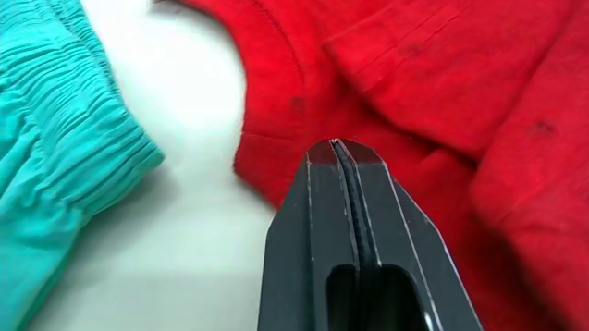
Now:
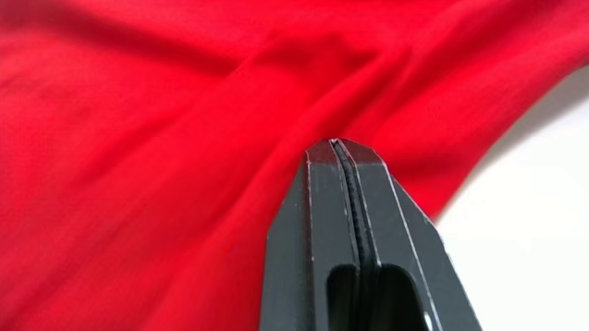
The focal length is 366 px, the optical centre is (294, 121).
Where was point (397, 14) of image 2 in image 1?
out of view
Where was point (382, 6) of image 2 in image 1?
out of view
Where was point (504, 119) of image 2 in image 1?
out of view
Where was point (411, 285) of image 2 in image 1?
on the gripper
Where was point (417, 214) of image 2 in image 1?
on the gripper
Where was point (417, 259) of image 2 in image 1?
on the gripper
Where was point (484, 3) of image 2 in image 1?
out of view
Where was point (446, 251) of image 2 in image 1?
on the gripper
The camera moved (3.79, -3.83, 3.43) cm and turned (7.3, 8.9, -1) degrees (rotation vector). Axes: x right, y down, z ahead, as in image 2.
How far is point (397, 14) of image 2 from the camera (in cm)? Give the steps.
Match in image 1: out of view, so can't triangulate
Depth by eye: about 12.2 cm
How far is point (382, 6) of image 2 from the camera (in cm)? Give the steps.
Match in image 1: out of view, so can't triangulate
Depth by eye: about 12.8 cm
